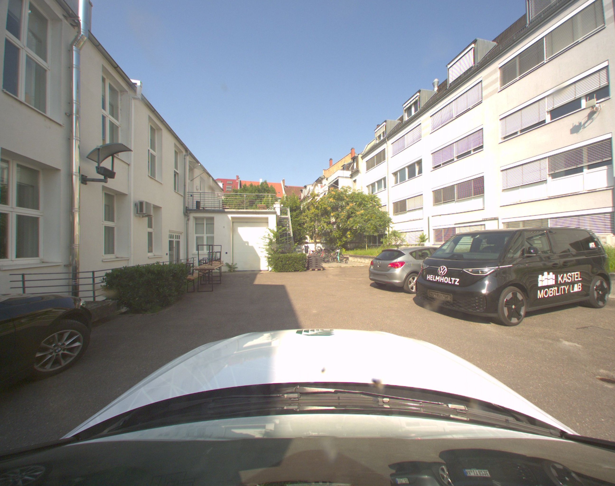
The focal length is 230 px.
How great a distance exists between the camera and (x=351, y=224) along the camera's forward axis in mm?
20904

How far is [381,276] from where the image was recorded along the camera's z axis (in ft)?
25.0

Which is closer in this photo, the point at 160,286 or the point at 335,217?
the point at 160,286

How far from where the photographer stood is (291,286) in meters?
8.65

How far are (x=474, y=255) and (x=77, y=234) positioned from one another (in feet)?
32.3

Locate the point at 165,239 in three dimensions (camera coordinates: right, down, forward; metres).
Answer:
(-7.59, -0.10, 11.91)

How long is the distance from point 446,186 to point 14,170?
69.5 feet

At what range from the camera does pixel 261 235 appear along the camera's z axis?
639 inches

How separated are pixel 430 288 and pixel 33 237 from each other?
9.93 m

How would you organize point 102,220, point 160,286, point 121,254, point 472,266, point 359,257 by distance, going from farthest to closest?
point 359,257 > point 121,254 > point 102,220 > point 160,286 > point 472,266

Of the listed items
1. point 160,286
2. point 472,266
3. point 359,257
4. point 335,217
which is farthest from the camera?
point 335,217

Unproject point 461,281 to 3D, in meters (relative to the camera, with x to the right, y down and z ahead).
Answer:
(3.02, 0.80, 4.64)

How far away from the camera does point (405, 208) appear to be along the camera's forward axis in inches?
866

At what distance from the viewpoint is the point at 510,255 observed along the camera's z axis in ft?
15.0

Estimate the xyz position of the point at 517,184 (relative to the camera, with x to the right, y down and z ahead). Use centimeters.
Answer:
(1158, -316, 1297)

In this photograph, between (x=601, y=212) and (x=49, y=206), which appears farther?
(x=601, y=212)

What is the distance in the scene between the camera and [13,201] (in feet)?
17.2

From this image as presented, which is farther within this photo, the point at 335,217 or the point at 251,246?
the point at 335,217

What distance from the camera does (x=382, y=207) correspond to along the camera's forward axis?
25.5m

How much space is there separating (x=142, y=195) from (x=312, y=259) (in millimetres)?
9216

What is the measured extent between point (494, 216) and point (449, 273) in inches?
495

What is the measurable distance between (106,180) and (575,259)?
40.4 ft

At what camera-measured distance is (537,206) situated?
39.4 ft
